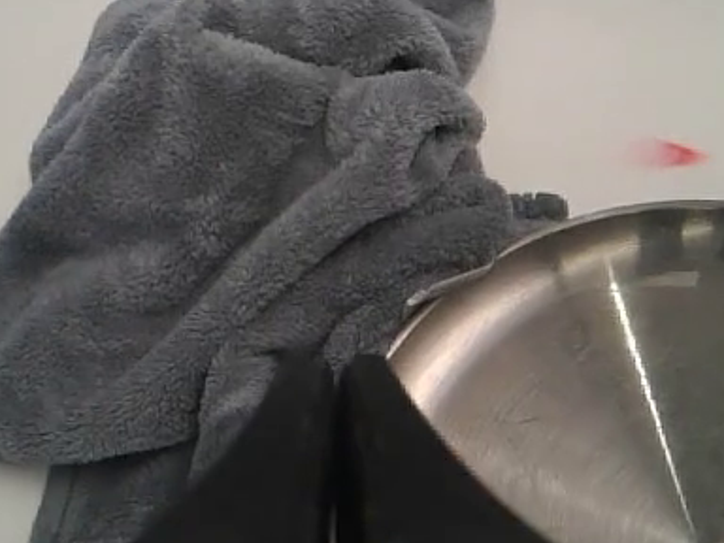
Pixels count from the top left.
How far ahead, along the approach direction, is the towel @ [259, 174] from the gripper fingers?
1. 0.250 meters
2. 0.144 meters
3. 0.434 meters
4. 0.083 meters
1.
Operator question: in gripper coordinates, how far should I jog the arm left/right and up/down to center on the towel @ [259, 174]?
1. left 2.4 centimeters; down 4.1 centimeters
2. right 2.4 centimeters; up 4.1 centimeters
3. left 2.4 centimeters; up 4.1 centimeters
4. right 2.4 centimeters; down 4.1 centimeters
1.
